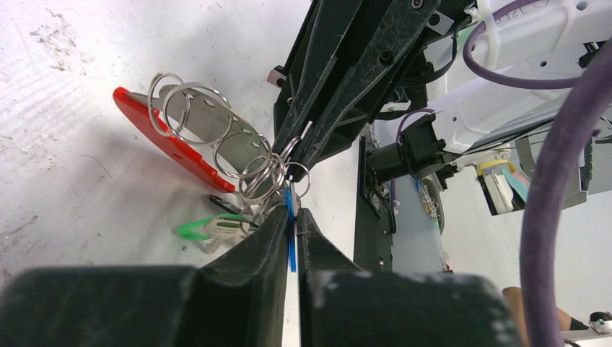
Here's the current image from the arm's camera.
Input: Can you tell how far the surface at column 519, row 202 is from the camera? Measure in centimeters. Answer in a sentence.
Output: Seen from the camera, the surface at column 519, row 202 lies at a depth of 258.3 centimeters.
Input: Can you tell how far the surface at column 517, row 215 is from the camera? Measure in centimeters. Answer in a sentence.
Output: Seen from the camera, the surface at column 517, row 215 lies at a depth of 253.8 centimeters.
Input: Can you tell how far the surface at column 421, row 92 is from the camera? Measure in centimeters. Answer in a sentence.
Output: Seen from the camera, the surface at column 421, row 92 lies at a depth of 31.0 centimeters.
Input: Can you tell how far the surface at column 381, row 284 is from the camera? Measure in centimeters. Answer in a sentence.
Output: Seen from the camera, the surface at column 381, row 284 lies at a depth of 3.2 centimeters.
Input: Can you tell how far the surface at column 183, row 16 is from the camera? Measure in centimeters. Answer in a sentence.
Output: Seen from the camera, the surface at column 183, row 16 lies at a depth of 26.9 centimeters.
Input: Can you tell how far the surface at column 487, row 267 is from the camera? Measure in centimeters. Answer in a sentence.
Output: Seen from the camera, the surface at column 487, row 267 lies at a depth of 247.3 centimeters.
